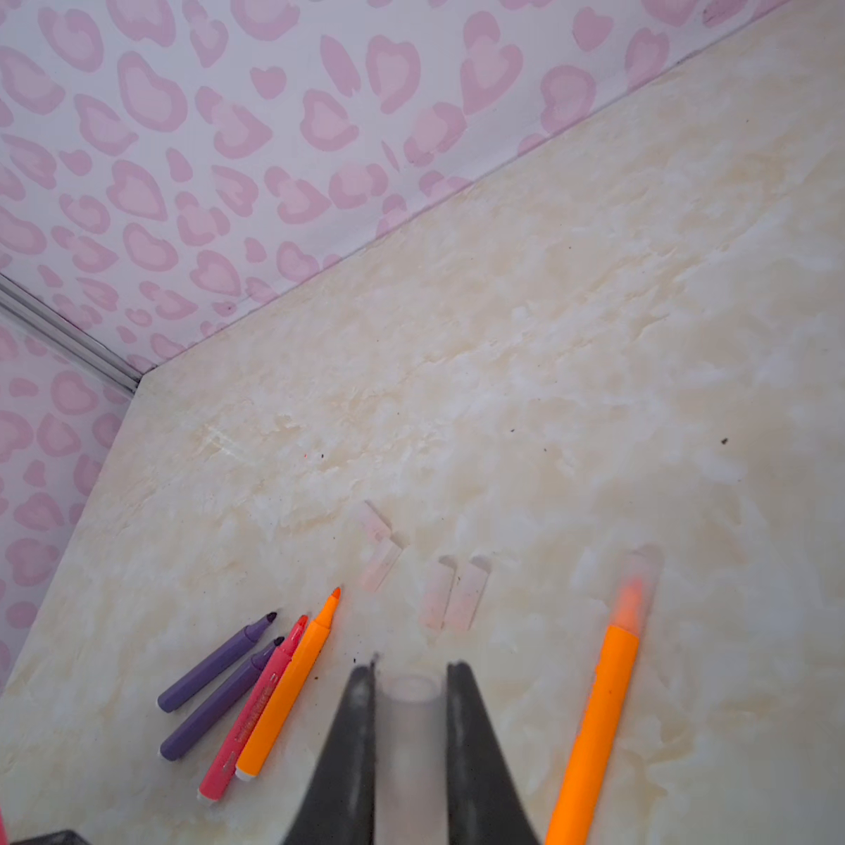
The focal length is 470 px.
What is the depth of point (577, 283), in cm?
37.4
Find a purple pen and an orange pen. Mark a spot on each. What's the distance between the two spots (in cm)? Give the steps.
Purple pen: at (229, 653), depth ≈ 36.3 cm
Orange pen: at (262, 741), depth ≈ 30.8 cm
Offset across the image ≈ 5.1 cm
Depth offset = 36.3 - 30.8 = 5.5 cm
Straight-line distance = sqrt(offset across the image^2 + depth offset^2) = sqrt(5.1^2 + 5.5^2) = 7.5 cm
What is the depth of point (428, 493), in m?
0.35
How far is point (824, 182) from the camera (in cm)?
30.2
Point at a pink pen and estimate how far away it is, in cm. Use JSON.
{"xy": [220, 776], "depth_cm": 31.2}
